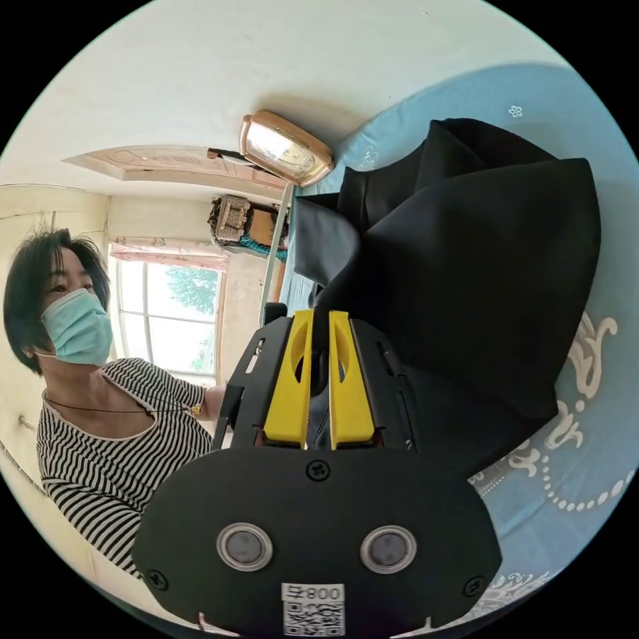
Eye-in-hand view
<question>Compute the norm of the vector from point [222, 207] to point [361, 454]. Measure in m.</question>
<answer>2.62</answer>
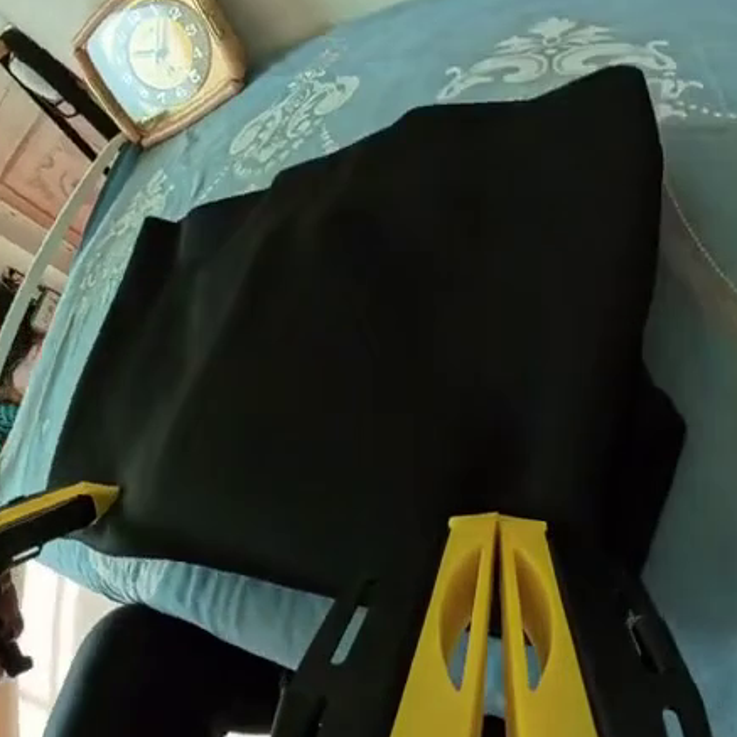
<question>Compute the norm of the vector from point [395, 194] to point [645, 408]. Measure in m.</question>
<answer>0.23</answer>
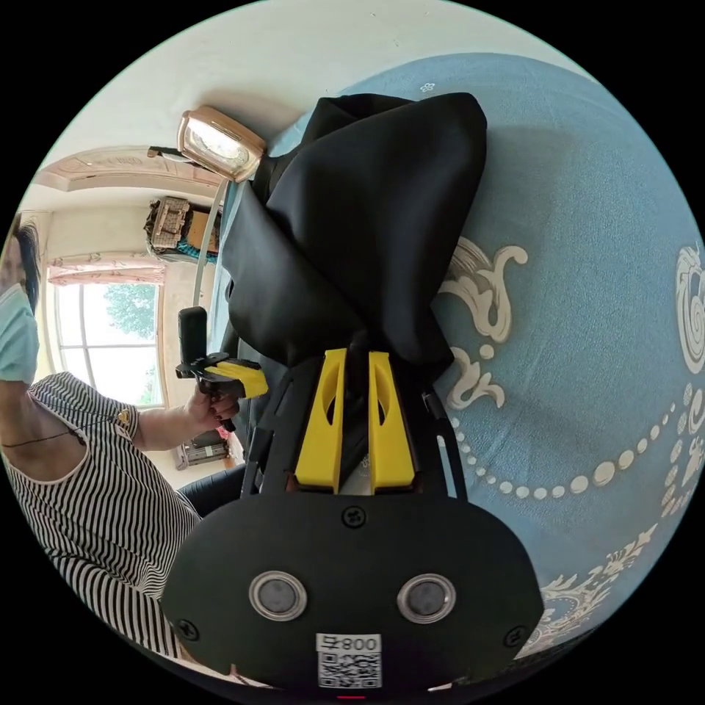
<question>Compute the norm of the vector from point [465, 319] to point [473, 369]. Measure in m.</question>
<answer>0.04</answer>
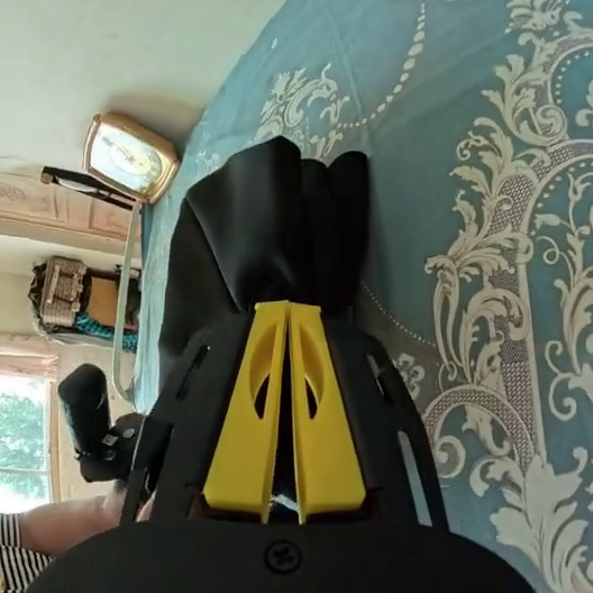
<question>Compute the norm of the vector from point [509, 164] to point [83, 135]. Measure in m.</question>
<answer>1.40</answer>
